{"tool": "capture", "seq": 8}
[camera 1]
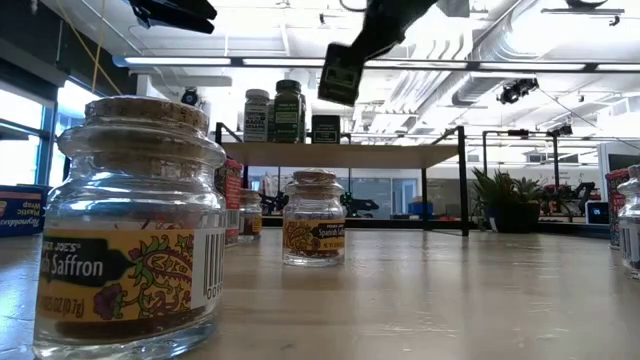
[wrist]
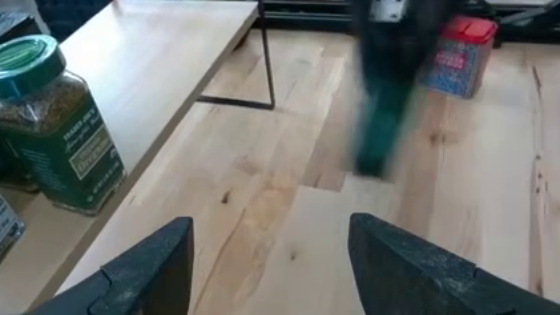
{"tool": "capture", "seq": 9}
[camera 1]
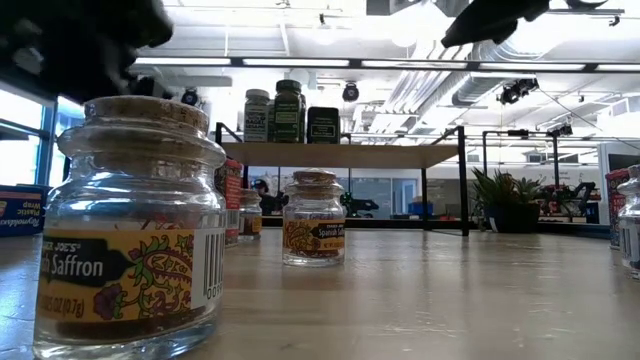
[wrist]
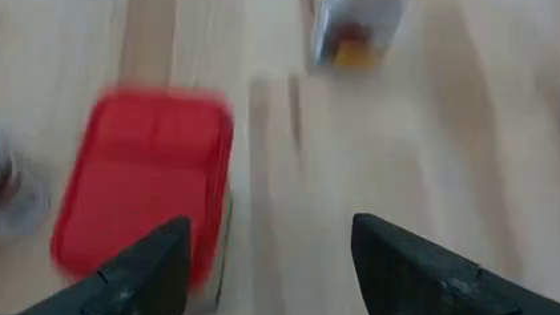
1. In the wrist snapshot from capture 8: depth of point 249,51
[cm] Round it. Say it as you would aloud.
sixty-nine centimetres
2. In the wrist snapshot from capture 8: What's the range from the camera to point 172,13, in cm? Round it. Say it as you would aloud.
forty-eight centimetres
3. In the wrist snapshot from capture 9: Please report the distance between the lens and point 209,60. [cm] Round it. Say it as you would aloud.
twenty-five centimetres
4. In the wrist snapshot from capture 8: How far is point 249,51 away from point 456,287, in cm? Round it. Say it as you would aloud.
sixty-six centimetres
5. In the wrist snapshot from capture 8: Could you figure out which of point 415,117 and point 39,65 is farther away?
point 415,117
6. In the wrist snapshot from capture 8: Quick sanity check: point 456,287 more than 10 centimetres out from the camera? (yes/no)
no
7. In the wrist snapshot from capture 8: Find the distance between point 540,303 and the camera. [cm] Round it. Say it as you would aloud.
seven centimetres
